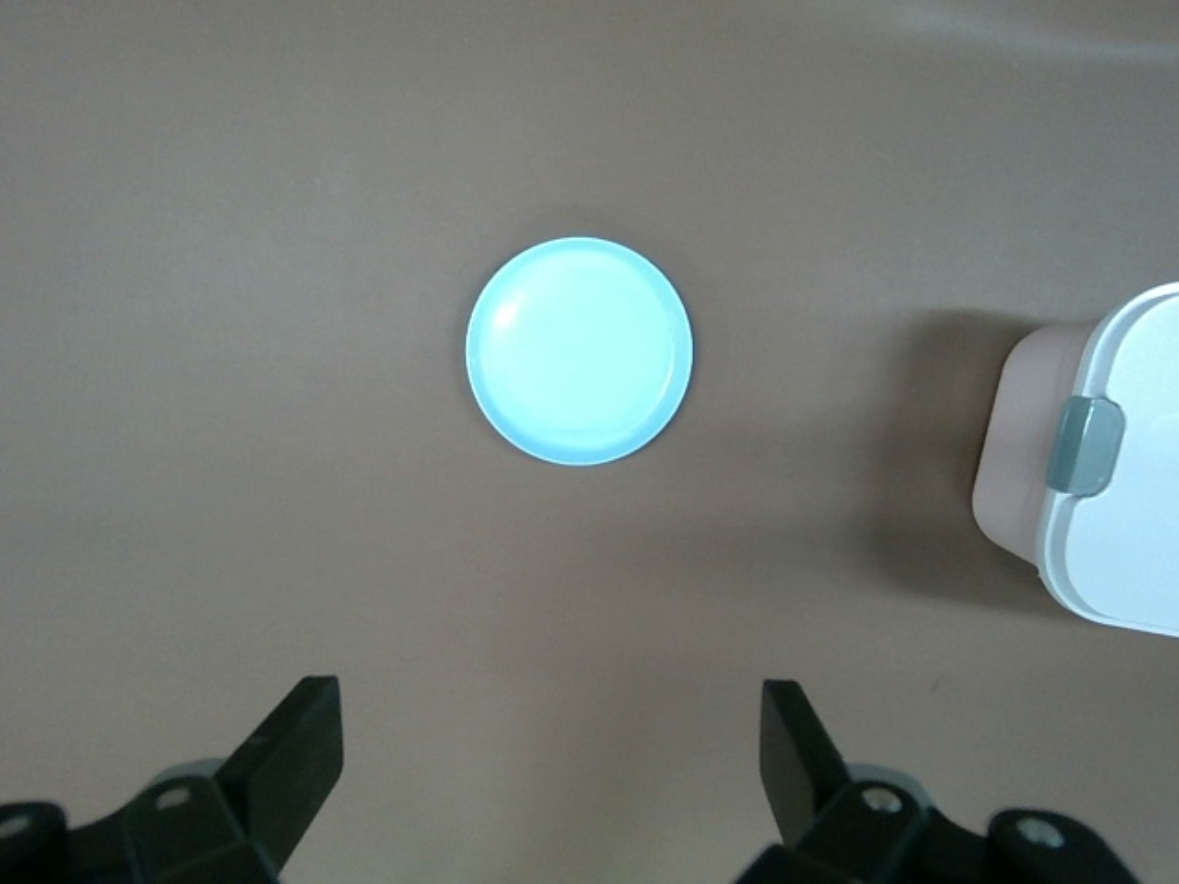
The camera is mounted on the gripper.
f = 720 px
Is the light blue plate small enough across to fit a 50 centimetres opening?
Yes
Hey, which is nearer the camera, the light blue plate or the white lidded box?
The white lidded box is in front.
